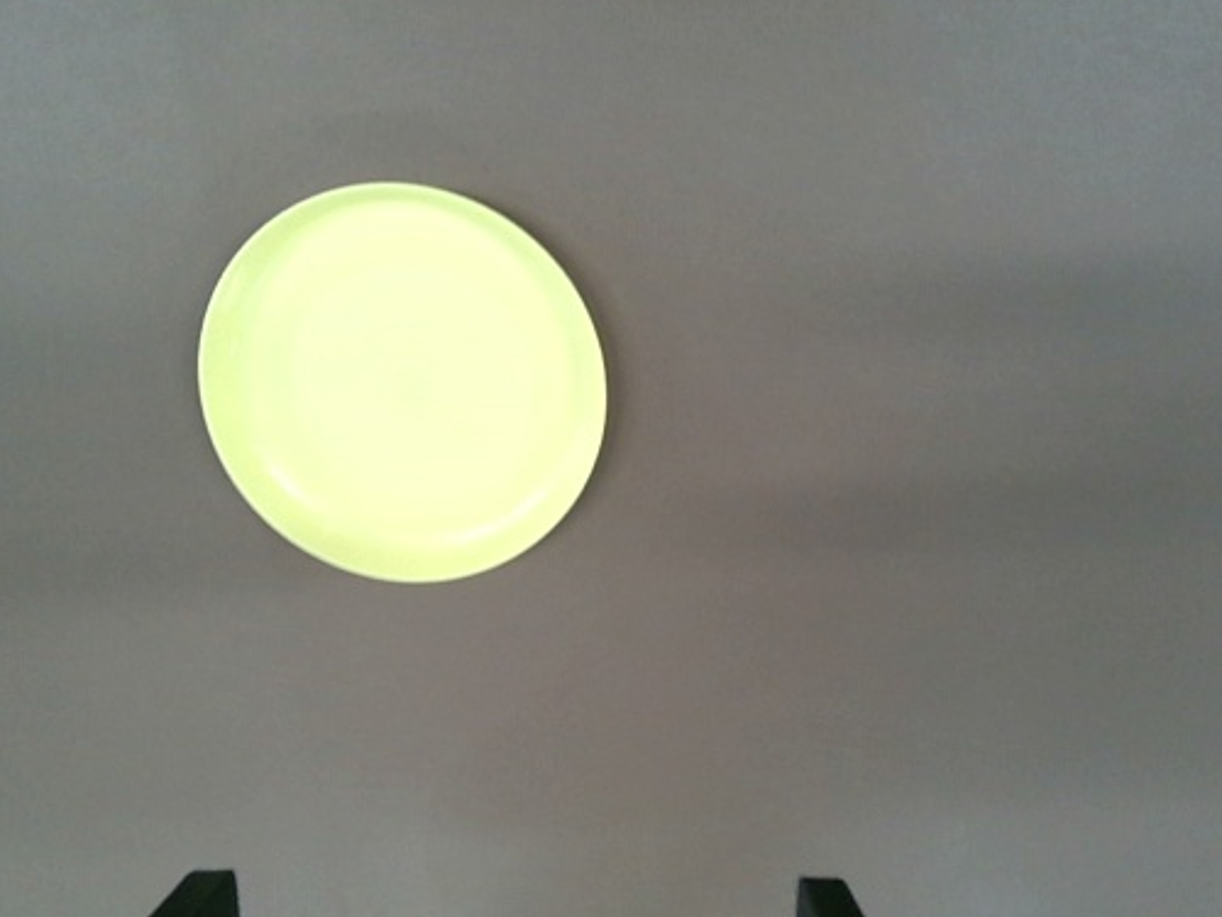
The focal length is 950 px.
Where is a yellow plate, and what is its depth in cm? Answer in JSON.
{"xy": [402, 370], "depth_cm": 44.2}
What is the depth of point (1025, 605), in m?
0.498
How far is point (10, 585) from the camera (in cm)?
48.9
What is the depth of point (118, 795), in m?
0.546
